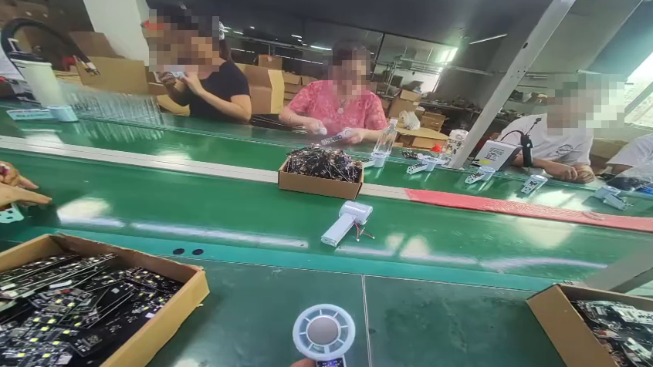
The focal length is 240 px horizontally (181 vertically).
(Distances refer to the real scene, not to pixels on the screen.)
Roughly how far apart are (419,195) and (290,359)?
23.70 inches

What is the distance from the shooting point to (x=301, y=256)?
1.330 feet

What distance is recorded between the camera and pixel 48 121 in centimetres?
90.7

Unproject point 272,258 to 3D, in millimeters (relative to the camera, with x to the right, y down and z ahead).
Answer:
(-90, 169, 394)

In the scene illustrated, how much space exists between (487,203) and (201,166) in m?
0.851

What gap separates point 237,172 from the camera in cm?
65.7

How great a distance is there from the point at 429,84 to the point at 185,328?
8.942 meters

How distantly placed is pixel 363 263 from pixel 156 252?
1.079ft

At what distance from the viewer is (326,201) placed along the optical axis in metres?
0.636

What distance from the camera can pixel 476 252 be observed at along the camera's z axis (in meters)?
0.478

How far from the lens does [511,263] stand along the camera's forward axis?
0.461 meters

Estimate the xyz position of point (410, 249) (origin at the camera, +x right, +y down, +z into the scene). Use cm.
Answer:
(16.8, 17.7, 45.9)

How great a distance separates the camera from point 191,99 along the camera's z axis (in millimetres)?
1455

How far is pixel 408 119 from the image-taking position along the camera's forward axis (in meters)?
3.349

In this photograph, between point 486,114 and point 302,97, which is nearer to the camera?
point 486,114

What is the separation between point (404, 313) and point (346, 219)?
239 millimetres

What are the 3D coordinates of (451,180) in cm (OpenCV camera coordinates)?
(61.2, -1.5, 117.1)

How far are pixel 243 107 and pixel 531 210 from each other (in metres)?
1.317

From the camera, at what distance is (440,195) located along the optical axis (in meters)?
0.733
